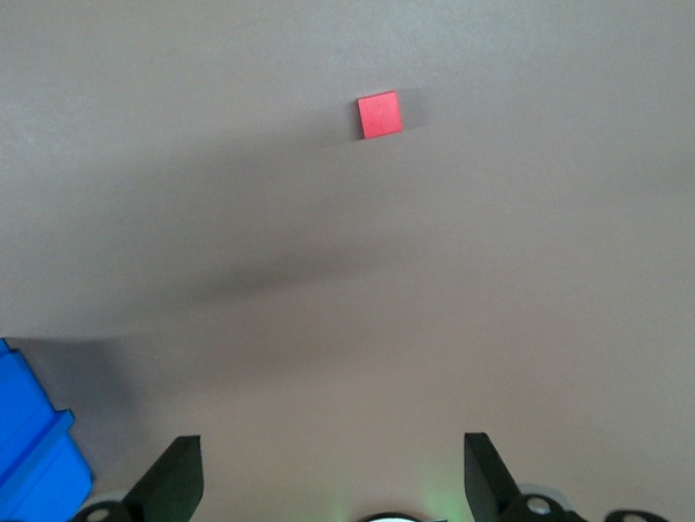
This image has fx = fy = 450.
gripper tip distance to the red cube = 32.3 centimetres
